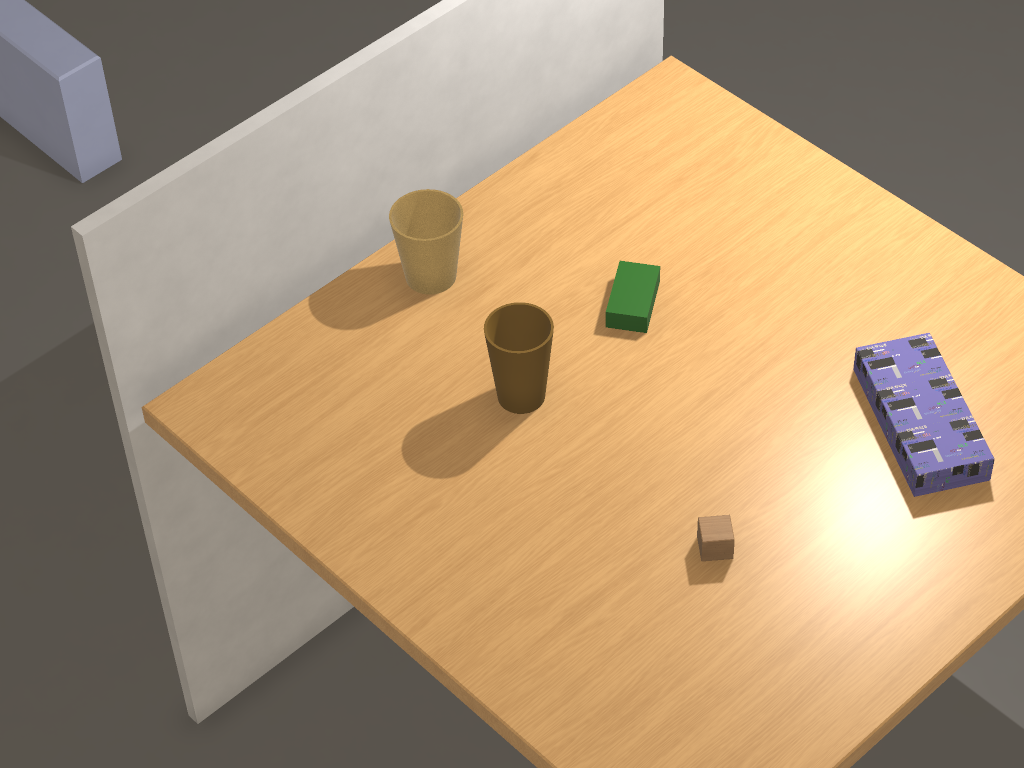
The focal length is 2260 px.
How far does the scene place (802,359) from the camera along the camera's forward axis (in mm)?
2535

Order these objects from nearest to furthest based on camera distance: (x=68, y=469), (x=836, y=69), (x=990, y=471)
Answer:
(x=990, y=471) → (x=68, y=469) → (x=836, y=69)

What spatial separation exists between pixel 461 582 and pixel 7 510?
1.143m

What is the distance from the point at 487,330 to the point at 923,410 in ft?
1.562

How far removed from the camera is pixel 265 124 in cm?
244.6

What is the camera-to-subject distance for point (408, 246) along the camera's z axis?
100.59 inches

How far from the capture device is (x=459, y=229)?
2.561 metres

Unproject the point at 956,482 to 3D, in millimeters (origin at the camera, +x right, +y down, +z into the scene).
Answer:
(471, 104, 2397)

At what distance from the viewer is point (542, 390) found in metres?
2.478

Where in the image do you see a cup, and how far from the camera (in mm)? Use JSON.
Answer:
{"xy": [428, 238], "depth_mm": 2636}

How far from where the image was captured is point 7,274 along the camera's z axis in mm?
3586

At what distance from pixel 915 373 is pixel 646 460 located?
310 mm

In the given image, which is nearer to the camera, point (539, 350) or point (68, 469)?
point (539, 350)

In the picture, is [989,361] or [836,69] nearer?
[989,361]

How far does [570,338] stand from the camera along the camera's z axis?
8.423ft

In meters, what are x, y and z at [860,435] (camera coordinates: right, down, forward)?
(0.378, 0.056, 2.458)

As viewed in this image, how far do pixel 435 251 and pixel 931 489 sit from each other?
24.12 inches

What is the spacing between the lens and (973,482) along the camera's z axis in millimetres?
2405
